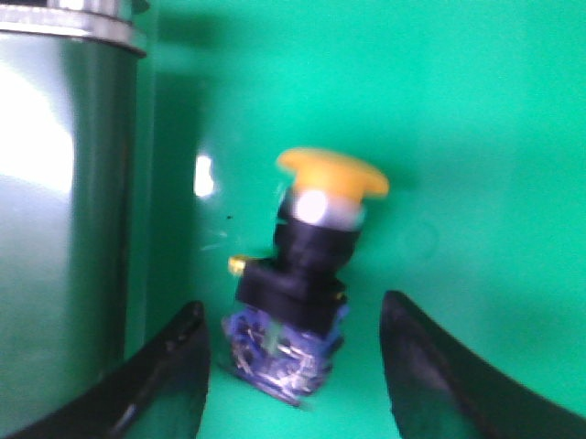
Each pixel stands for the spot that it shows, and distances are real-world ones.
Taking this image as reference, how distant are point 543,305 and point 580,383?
3.9 centimetres

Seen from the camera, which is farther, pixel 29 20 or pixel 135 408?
pixel 29 20

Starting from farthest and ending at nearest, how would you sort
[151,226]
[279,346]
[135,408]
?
[151,226] → [279,346] → [135,408]

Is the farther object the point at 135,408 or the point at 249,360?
the point at 249,360

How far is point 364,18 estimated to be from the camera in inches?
6.92

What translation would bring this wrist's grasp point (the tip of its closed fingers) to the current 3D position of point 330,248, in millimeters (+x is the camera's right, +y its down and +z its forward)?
(10, -19, 30)

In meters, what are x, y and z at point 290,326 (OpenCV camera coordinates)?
(0.000, 0.039, 0.150)

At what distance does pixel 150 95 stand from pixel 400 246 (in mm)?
114

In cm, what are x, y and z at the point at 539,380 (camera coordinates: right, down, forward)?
(10.5, 7.3, 19.2)

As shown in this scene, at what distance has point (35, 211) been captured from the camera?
0.351ft

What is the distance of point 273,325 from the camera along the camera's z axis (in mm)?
152

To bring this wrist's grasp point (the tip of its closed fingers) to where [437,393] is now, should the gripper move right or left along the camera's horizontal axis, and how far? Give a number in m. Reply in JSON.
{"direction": "right", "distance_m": 0.023}

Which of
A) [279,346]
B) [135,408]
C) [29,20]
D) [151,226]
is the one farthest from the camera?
[151,226]

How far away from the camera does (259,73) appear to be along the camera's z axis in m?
0.174

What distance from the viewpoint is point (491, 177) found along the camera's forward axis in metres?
0.184

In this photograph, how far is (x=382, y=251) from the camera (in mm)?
184

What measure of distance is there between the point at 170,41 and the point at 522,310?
0.581ft

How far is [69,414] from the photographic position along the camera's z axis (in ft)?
0.224

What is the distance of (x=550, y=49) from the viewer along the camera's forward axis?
0.181 m

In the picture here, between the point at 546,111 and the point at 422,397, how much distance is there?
0.144 m

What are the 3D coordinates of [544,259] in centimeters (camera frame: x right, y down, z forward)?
(10.5, 2.1, 18.8)

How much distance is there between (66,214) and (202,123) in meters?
0.076

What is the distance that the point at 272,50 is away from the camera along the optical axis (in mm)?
173

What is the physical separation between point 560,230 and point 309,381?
12.1cm

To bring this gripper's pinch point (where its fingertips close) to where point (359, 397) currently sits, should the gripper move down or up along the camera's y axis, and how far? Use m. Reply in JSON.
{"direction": "down", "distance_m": 0.047}

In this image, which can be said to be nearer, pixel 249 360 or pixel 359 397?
pixel 249 360

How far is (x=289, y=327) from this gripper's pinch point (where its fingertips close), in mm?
35
